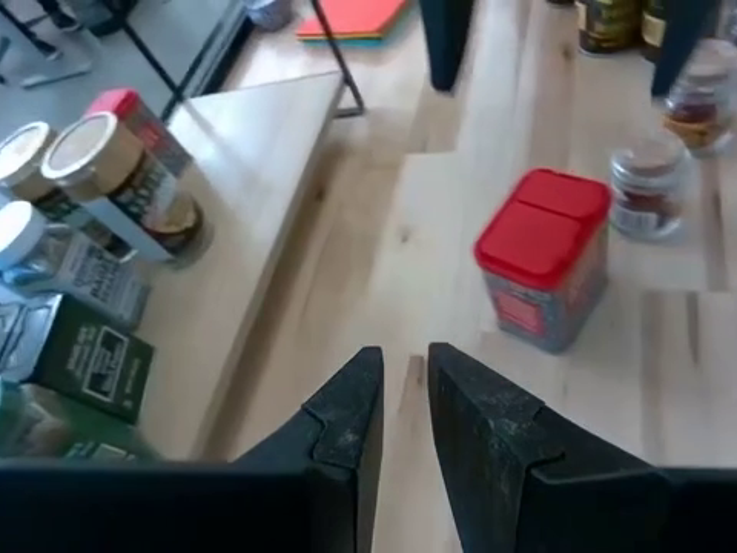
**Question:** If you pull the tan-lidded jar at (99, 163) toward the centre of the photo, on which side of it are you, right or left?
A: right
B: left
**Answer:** A

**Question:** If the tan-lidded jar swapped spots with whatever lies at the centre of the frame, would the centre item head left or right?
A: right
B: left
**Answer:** B

